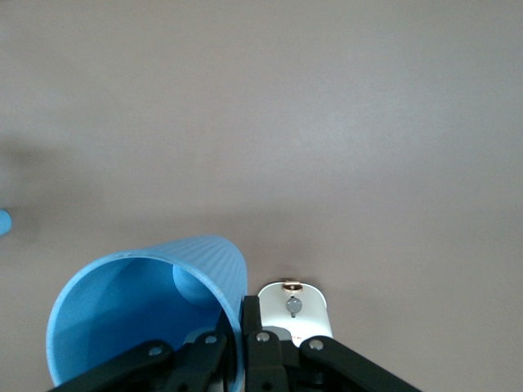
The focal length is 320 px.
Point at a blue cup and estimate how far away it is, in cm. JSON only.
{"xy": [164, 291], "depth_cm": 21.6}
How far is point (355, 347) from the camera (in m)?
0.627
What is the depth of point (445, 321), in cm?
60.5
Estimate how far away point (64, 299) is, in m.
0.135
